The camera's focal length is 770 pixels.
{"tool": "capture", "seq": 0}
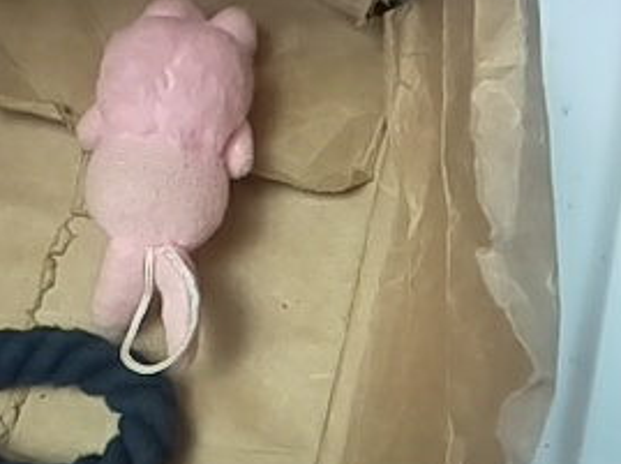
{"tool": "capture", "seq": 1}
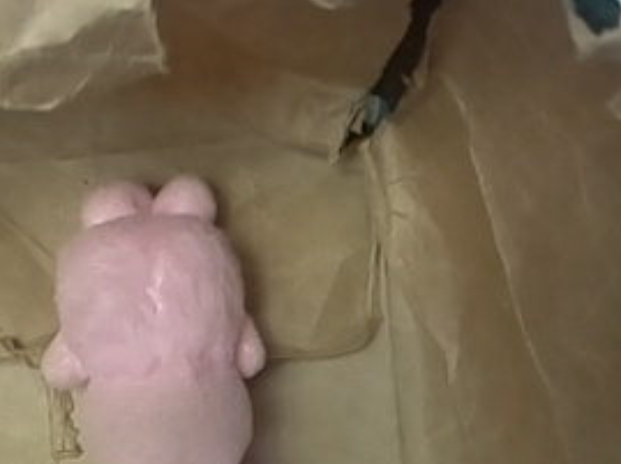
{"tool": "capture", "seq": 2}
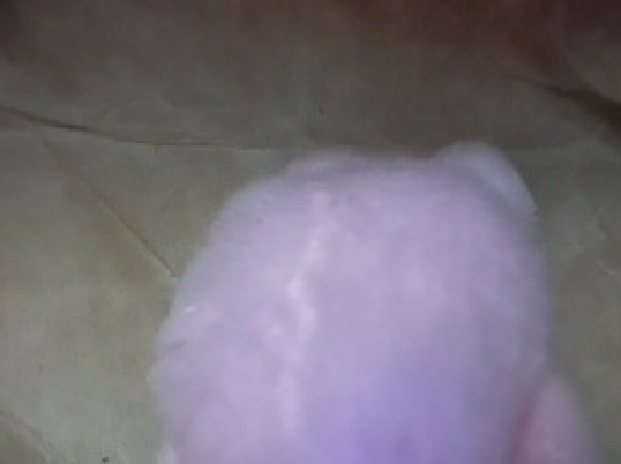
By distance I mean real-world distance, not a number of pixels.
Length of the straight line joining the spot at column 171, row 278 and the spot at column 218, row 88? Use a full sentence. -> In the real scene, the spot at column 171, row 278 and the spot at column 218, row 88 are separated by 28 mm, point to point.
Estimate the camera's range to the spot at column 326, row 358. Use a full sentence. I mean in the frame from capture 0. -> The depth at the spot at column 326, row 358 is 218 mm.
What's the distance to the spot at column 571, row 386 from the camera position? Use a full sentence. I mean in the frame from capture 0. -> The range from the camera to the spot at column 571, row 386 is 214 mm.
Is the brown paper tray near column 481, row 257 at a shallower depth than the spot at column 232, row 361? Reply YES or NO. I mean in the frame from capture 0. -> YES
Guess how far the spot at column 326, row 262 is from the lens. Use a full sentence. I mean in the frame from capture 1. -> From the look of it, the spot at column 326, row 262 is 197 mm from the camera.
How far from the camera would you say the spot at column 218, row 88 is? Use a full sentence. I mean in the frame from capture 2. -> The spot at column 218, row 88 sits 108 mm from the camera.
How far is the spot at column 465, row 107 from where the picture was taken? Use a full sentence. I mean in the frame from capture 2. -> From the look of it, the spot at column 465, row 107 is 112 mm from the camera.
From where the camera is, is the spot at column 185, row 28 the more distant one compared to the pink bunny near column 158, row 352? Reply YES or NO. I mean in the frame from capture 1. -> NO
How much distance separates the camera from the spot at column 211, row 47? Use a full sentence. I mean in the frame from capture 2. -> The distance between the camera and the spot at column 211, row 47 comes out to 108 mm.
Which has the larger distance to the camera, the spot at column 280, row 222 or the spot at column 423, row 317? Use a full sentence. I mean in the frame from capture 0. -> Comparing the spot at column 423, row 317 and the spot at column 280, row 222, the more distant object is the spot at column 280, row 222.
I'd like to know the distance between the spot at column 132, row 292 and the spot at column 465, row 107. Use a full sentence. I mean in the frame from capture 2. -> In the real scene, the spot at column 132, row 292 and the spot at column 465, row 107 are separated by 53 mm, point to point.
